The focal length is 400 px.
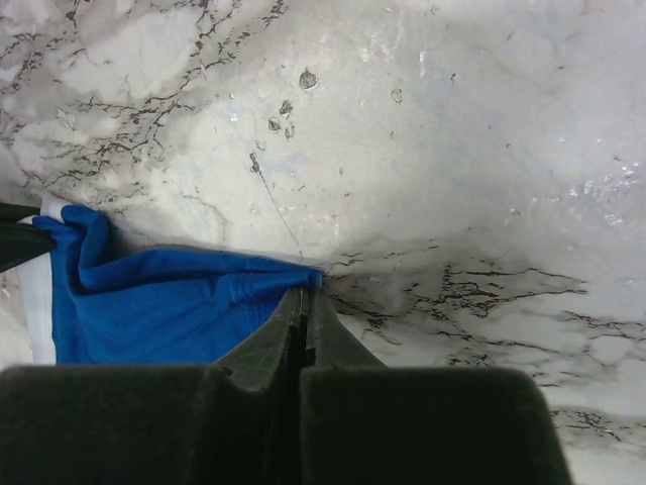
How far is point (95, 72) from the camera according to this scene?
156mm

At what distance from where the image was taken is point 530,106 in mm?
100

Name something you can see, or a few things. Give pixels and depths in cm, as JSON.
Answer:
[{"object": "blue cloth", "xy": [172, 302], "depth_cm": 18.5}]

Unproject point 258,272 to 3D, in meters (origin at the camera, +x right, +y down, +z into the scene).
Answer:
(-0.027, 0.011, 0.159)

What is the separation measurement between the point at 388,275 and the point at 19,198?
0.21 meters

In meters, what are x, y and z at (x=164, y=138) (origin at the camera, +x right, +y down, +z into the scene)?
(-0.064, -0.042, 0.154)

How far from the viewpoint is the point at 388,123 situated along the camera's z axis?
0.12 meters

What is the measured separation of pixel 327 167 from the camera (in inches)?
5.11

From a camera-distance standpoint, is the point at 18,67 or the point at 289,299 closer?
the point at 289,299

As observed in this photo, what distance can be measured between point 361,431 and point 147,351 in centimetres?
20.9

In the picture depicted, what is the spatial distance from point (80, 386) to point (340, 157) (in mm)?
106

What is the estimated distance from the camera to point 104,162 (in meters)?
0.17

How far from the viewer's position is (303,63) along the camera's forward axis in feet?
0.39

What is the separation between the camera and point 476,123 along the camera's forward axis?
0.11 m

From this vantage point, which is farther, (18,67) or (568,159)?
(18,67)

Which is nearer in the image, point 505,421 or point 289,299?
point 505,421

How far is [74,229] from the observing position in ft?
0.63

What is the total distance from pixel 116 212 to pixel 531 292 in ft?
0.57
